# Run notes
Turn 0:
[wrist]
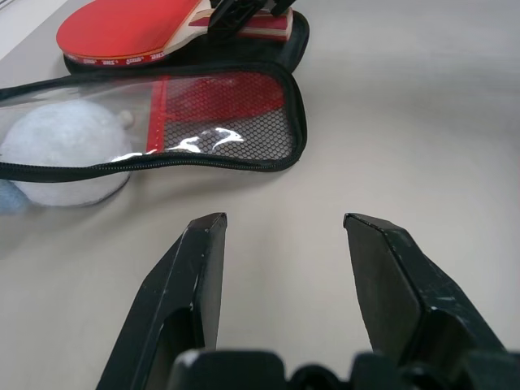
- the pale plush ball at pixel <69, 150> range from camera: 8.1 inches
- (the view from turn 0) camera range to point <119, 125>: 9.2 inches
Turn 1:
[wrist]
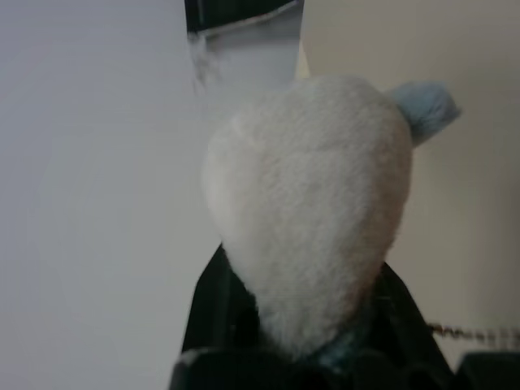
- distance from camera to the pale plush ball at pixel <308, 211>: 2.3 inches
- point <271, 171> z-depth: 2.3 inches
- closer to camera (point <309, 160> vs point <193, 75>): point <309, 160>
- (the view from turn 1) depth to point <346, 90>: 2.6 inches
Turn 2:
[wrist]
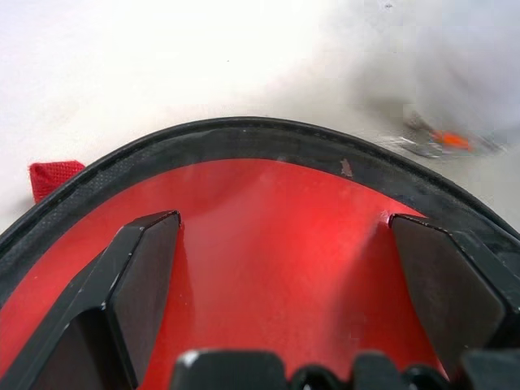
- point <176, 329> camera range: 3.6 inches
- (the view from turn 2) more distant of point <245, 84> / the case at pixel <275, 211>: point <245, 84>
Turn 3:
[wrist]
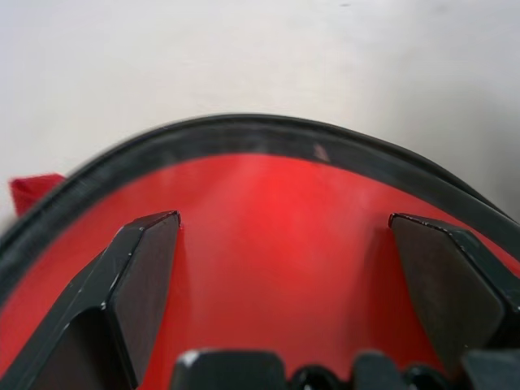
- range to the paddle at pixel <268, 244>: 4.2 inches
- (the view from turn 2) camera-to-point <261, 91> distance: 6.1 inches
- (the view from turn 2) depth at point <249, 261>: 4.1 inches
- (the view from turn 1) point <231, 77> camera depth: 31.3 inches
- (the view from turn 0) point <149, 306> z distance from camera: 2.5 inches
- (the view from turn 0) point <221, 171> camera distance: 9.7 inches
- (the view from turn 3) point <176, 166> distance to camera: 4.8 inches
